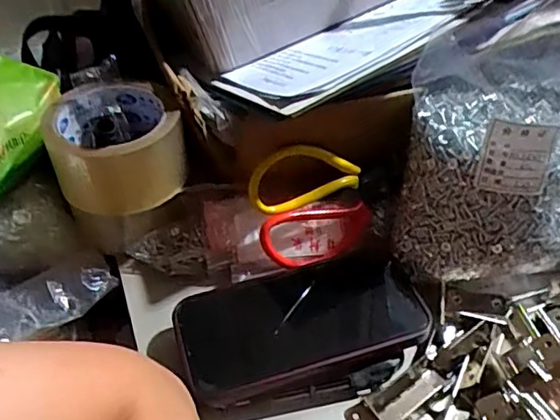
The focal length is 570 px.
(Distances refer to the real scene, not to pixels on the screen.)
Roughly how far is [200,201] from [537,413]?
26.6 centimetres

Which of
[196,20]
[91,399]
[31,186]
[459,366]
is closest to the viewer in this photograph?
[91,399]

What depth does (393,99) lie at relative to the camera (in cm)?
41.4

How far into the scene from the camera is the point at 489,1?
41.2 centimetres

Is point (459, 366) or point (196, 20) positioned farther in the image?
point (196, 20)

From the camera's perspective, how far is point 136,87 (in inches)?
16.49

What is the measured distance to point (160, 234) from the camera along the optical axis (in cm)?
44.2

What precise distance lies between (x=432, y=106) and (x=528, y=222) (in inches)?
3.95

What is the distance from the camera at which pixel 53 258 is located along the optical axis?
0.438 meters

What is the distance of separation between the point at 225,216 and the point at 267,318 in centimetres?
8.7

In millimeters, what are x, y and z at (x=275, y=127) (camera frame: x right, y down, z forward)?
(-3, -57, 398)

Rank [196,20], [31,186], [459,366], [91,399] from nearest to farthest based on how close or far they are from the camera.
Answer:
1. [91,399]
2. [459,366]
3. [196,20]
4. [31,186]

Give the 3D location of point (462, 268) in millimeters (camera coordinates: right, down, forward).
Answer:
(130, 41, 407)

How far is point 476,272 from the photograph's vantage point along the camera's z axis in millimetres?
408

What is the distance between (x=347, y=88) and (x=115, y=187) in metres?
0.171

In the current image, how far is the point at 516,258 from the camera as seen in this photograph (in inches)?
15.75

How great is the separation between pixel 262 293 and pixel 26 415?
0.203 m

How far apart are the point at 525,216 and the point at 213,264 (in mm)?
222

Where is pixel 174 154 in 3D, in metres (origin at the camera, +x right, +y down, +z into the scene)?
(-0.074, -0.039, 0.403)

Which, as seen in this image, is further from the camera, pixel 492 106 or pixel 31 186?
pixel 31 186

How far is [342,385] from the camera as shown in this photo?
0.360 metres

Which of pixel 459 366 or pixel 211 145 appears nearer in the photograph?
pixel 459 366

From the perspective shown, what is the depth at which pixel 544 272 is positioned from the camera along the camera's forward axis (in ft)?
1.403
